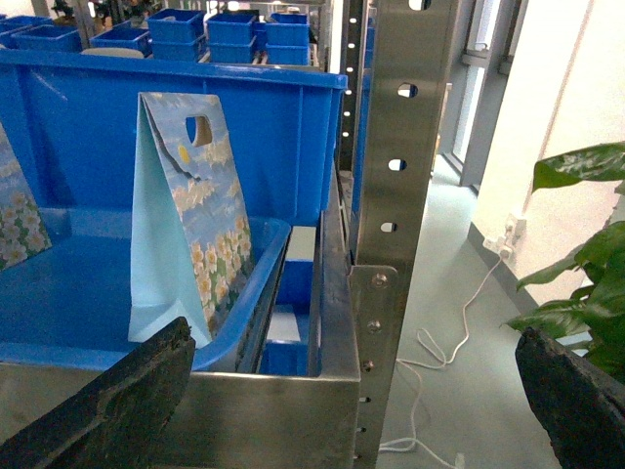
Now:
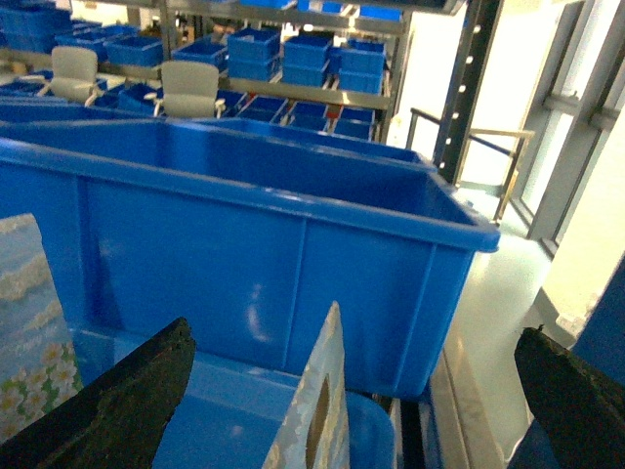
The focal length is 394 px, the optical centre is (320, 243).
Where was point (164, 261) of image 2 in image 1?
[101, 136]
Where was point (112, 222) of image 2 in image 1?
[52, 107]
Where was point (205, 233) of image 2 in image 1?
[130, 105]
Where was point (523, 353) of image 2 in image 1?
on the gripper
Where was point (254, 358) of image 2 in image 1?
hidden
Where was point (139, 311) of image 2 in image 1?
[86, 185]
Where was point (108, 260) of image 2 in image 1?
[54, 144]
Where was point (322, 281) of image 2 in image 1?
hidden
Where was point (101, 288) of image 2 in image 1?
[51, 170]
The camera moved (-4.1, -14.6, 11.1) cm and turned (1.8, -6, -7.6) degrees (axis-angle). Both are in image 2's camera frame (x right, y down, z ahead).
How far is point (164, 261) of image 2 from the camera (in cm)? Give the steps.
In image 1: (101, 136)
Lens distortion: small
Corrected for the turn = (101, 136) rotated by (-1.8, 6, 7.6) degrees = (168, 130)
Shift in y = 130 − 261 = -131 px
Pixels from centre = 130 − 243 = -113 px
Depth = (focal length × move down − pixels from centre × move ahead) ÷ shift = (394 × (-14.6) − (-113) × 11.1) ÷ (-131) = (-5752.4 − (-1254.3)) ÷ (-131) = -4498.1 ÷ (-131) = 34.3 cm
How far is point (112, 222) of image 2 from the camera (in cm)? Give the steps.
In image 1: (52, 107)
Lens distortion: small
Corrected for the turn = (52, 107) rotated by (-1.8, 6, 7.6) degrees = (129, 99)
Shift in y = 99 − 222 = -123 px
Pixels from centre = 99 − 243 = -144 px
Depth = (focal length × move down − pixels from centre × move ahead) ÷ shift = (394 × (-14.6) − (-144) × 11.1) ÷ (-123) = (-5752.4 − (-1598.4)) ÷ (-123) = -4154 ÷ (-123) = 33.8 cm
